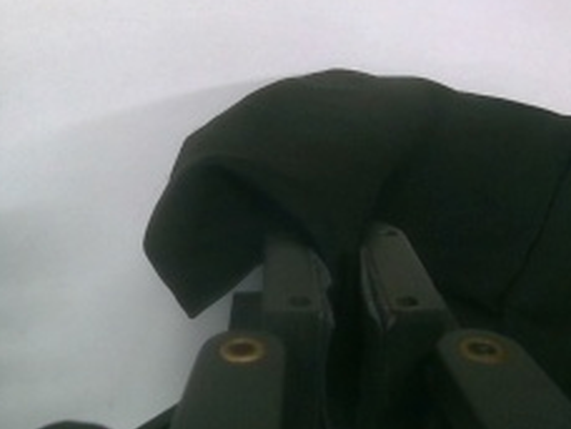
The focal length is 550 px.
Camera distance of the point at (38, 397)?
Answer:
15.2 cm
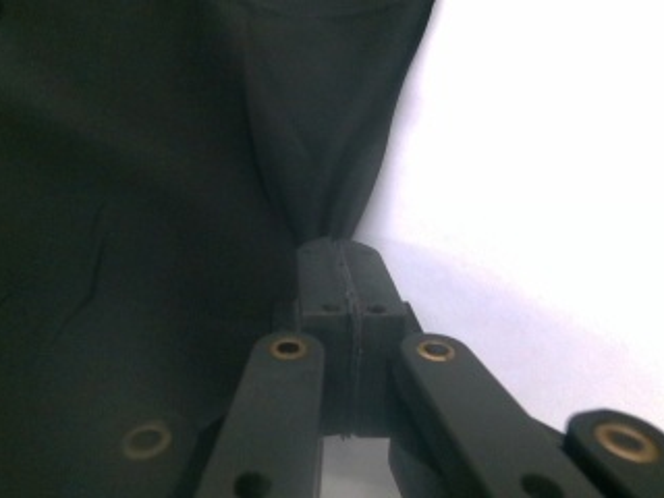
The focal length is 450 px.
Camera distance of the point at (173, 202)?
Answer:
14.7 cm
